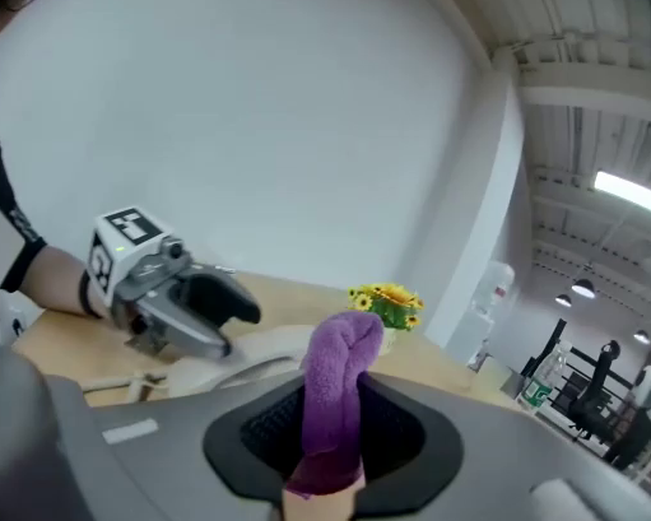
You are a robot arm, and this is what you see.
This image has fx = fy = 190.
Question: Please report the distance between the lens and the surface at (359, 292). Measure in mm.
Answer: It's roughly 436 millimeters from the lens.

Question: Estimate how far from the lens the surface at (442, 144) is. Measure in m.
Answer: 0.935 meters, roughly.

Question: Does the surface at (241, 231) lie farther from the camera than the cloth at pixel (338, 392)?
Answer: Yep.

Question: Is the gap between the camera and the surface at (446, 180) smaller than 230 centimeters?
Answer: Yep.

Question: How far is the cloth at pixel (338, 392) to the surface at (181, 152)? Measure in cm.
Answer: Best guess: 71.9 centimeters.

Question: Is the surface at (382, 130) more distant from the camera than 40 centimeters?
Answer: Yep.

